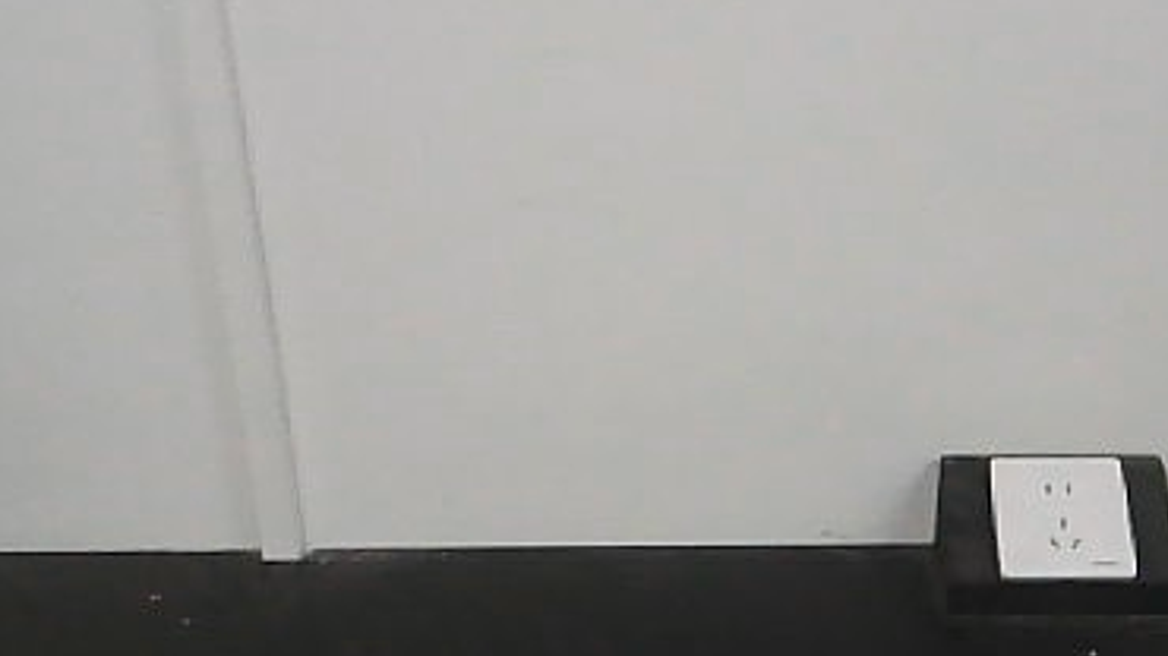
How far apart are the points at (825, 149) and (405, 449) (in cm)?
33.7
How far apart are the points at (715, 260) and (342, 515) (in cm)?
30.8
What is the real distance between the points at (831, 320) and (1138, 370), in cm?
20.0
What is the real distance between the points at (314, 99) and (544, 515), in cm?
30.4
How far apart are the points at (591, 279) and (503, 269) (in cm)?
5.5
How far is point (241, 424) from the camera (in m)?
1.01
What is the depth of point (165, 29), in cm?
90.9
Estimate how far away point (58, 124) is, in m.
0.93
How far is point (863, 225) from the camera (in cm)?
96.2
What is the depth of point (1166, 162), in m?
0.94
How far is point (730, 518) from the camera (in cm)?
104.7
